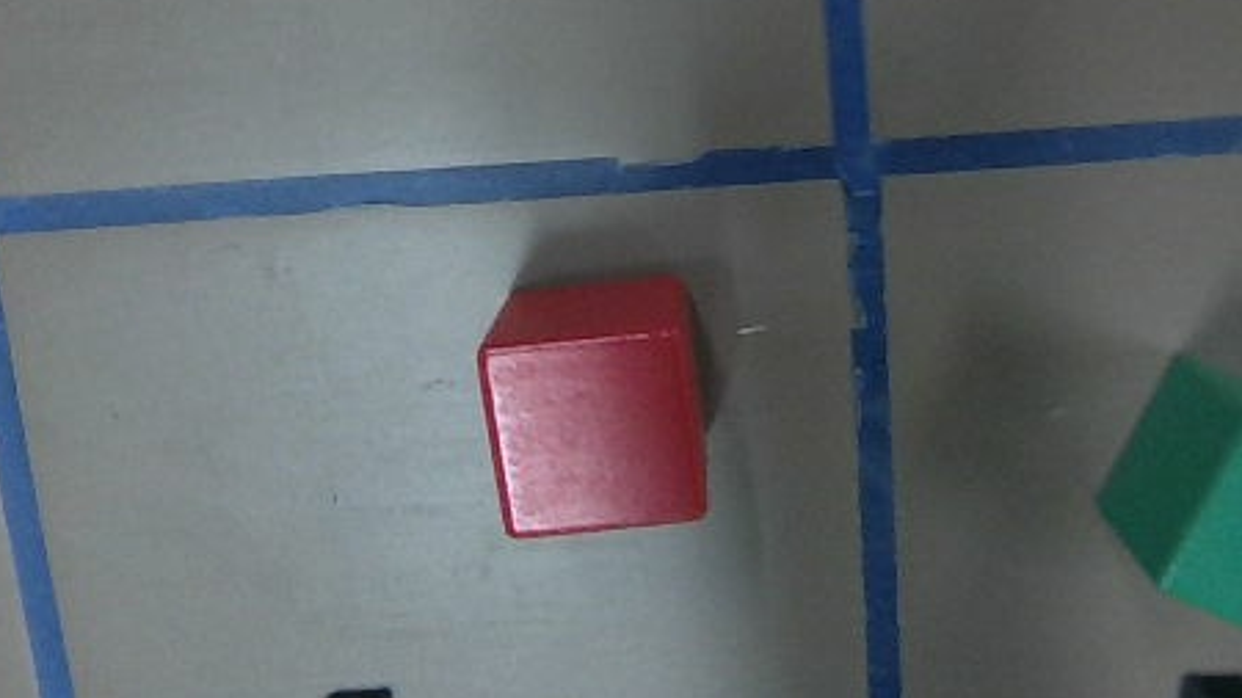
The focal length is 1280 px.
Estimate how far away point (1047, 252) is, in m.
0.300
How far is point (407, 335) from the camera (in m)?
0.304
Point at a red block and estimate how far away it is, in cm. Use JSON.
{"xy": [589, 368], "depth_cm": 26.4}
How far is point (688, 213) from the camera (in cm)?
29.8
